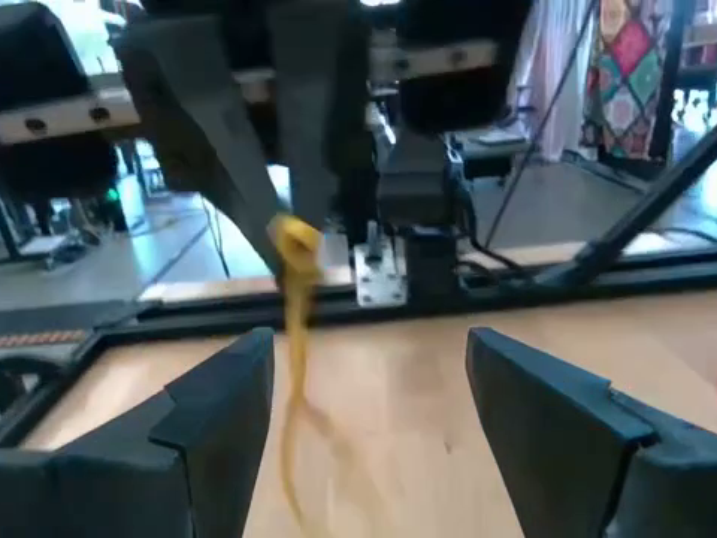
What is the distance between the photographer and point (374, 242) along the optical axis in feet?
1.985

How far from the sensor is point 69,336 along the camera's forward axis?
2.442 m

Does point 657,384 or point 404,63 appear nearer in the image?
point 404,63

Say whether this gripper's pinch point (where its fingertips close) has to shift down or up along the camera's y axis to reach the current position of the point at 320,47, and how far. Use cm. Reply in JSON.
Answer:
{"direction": "up", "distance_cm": 8.1}

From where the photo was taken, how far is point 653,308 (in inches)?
19.06

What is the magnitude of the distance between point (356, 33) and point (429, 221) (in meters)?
0.341

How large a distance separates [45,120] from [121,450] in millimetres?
133

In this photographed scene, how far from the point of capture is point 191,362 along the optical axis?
0.474m

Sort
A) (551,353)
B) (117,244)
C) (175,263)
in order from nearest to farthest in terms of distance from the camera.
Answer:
(551,353) < (175,263) < (117,244)

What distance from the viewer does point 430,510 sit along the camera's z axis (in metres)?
0.284

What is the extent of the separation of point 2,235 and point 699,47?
207.60 inches

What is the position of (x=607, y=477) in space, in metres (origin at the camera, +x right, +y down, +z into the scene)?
(0.032, 0.027, 0.064)

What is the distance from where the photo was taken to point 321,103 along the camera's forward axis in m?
0.128

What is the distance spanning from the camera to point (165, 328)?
51.9 cm

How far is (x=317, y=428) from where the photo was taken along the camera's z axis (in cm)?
36.3

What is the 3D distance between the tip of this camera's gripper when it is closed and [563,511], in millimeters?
48

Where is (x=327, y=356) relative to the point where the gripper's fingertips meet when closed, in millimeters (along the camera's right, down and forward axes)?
(-33, 63, 350)

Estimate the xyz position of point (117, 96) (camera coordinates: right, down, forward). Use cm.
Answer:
(-7.6, -5.4, 14.6)

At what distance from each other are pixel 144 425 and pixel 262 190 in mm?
71

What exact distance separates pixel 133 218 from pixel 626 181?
4.235 metres

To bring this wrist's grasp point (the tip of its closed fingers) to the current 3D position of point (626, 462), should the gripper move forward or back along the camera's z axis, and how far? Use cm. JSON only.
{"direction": "back", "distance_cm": 4.9}

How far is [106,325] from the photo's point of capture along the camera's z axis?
1.741 feet

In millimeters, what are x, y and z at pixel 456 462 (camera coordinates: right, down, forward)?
(63, 126, 318)

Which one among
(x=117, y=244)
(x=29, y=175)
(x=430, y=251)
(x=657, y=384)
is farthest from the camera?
(x=117, y=244)

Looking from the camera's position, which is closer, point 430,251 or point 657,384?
point 657,384

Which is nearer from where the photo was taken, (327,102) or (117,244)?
(327,102)
